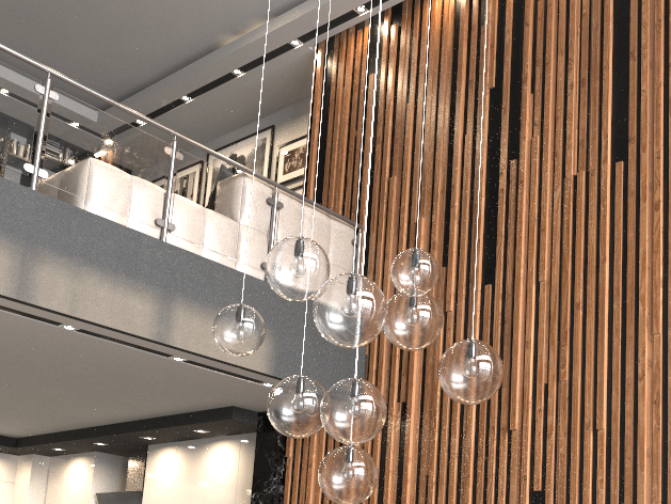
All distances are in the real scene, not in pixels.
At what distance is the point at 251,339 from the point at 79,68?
663cm

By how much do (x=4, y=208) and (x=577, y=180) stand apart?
130 inches

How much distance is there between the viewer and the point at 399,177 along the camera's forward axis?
7066 millimetres

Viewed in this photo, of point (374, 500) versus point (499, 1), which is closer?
point (374, 500)

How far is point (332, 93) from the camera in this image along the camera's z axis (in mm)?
7911

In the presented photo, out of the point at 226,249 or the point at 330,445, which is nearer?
the point at 226,249

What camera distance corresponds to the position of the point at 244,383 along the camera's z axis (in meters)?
6.29

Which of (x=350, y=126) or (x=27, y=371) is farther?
(x=350, y=126)

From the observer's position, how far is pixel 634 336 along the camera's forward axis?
5.27 meters

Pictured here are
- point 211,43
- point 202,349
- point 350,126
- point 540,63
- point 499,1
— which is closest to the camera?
point 202,349

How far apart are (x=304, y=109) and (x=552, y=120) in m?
3.24

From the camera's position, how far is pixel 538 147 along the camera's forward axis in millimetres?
6208

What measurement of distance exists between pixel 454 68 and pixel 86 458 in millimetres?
5076

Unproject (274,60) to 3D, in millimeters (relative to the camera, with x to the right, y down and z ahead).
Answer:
(-506, -1590, 8470)

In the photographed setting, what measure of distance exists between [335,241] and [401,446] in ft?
5.15

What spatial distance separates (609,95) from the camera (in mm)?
5935

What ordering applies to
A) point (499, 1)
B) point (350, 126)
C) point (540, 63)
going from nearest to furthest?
1. point (540, 63)
2. point (499, 1)
3. point (350, 126)

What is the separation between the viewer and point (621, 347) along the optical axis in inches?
209

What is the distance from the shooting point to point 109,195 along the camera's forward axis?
5542mm

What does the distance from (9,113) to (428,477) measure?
3.25m

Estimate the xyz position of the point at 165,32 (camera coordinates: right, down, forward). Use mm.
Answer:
(-1441, -1829, 8629)

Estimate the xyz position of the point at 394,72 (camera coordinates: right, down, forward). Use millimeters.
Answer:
(454, -1331, 7459)

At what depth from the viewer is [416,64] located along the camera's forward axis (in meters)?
7.32
